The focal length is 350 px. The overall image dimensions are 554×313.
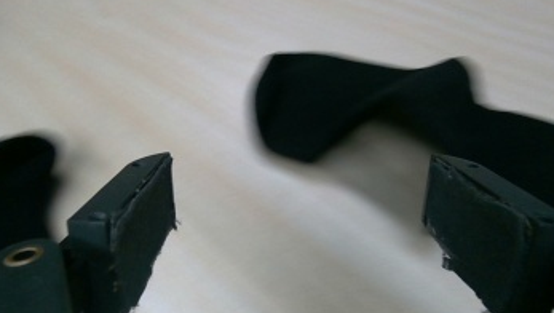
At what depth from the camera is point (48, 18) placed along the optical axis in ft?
0.964

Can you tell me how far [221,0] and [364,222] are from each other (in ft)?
0.657

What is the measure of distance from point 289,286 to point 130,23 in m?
0.235

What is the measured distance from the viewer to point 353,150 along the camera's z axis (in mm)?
196

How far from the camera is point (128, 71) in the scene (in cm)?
25.0

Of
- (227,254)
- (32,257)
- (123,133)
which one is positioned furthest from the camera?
(123,133)

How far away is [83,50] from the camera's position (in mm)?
268

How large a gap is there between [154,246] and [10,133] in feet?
0.758

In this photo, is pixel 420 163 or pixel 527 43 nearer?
pixel 420 163

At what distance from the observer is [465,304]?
156 millimetres

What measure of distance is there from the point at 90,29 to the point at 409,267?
0.289 meters

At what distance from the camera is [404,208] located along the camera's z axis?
0.178 meters

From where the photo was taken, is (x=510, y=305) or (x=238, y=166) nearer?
(x=510, y=305)

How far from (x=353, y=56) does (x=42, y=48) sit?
24.9cm

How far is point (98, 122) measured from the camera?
0.233 m

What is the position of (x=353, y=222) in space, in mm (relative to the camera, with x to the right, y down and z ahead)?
(39, 34, 179)

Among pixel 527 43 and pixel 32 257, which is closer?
pixel 32 257

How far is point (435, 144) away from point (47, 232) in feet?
0.746

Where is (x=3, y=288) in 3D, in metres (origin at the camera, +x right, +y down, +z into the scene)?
(-0.043, 0.021, 0.054)

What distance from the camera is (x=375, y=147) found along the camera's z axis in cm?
19.4

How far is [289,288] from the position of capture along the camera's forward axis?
0.556 feet

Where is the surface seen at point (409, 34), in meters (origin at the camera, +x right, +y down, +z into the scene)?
(0.086, -0.079, 0.226)

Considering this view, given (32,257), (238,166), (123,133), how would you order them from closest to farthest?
1. (32,257)
2. (238,166)
3. (123,133)
